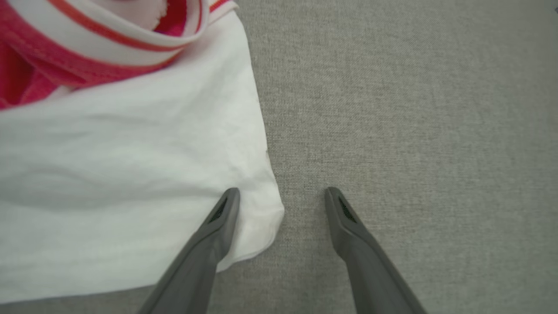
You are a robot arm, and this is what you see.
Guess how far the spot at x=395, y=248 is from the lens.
About 3.8 in.
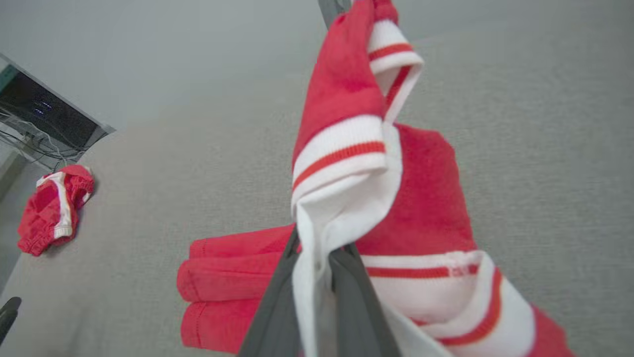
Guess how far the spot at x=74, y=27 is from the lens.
About 25.0 in.
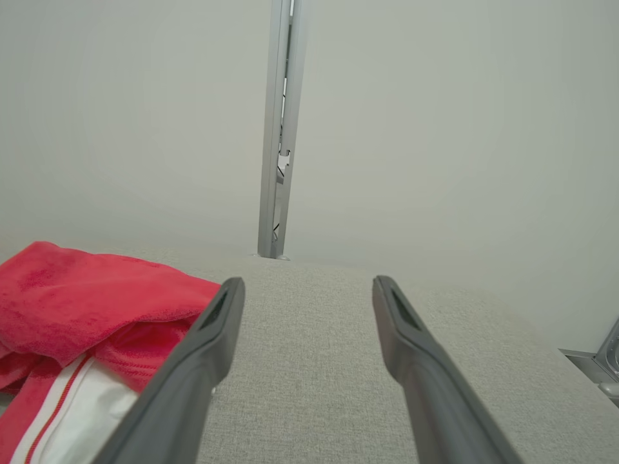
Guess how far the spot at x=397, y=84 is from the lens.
About 27.2 in.
